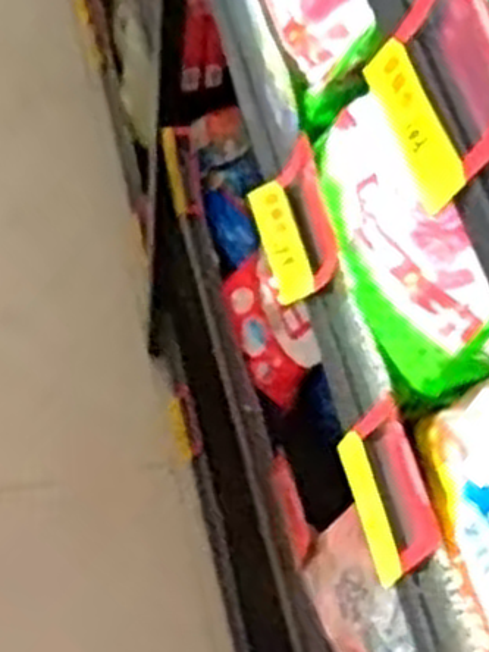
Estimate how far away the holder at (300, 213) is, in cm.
79.2
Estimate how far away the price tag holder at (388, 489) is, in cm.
68.6
